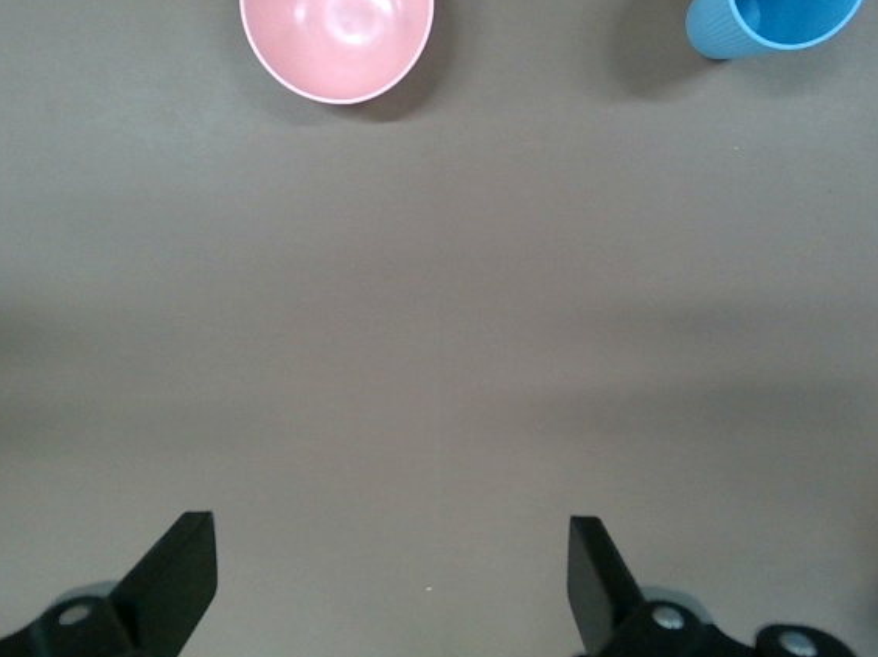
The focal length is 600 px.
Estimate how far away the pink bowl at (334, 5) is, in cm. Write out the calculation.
Actual span ≈ 13.3 cm
Edges: (243, 19), (431, 19)
Apparent span = 431 - 243 = 188 px
Depth = focal length · actual span / apparent span = 600 · 13.3 / 188 = 42.4 cm
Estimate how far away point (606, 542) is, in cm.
13.2
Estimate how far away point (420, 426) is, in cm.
53.6
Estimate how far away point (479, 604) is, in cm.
57.4
